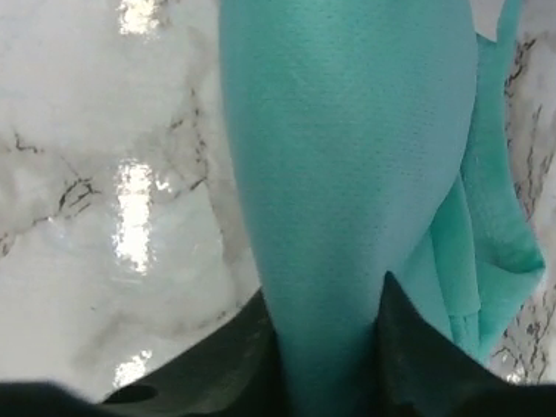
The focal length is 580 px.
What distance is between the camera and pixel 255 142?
0.110 metres

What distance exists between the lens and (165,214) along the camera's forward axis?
18.2cm

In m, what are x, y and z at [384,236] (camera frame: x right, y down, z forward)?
(0.021, 0.006, 0.114)

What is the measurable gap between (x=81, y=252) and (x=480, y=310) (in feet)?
0.402

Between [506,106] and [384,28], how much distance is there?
0.271ft

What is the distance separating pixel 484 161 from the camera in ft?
0.544

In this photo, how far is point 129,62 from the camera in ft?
0.572

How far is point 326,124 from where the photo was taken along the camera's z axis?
10.5 centimetres

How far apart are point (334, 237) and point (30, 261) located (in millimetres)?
115

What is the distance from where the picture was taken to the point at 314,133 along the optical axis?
0.346 ft

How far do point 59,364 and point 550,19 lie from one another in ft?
0.610

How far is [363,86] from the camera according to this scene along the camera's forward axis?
105 millimetres

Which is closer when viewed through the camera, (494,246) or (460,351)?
(460,351)

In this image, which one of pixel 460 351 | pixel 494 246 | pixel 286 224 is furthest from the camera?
pixel 494 246

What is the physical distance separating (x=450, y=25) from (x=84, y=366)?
15.1 cm

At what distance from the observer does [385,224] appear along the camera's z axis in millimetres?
113

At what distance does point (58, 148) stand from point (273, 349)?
10.7 cm

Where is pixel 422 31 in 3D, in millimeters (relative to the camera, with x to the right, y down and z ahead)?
(28, -34, 109)

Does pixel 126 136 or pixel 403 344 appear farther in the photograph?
pixel 126 136

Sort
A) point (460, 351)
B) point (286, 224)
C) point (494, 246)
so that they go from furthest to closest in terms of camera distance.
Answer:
point (494, 246) → point (286, 224) → point (460, 351)

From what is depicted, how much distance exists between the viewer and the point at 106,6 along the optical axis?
172 mm

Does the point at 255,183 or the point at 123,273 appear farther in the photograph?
the point at 123,273

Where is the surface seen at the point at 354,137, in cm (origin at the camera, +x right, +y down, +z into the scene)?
(1.4, -1.3, 10.6)
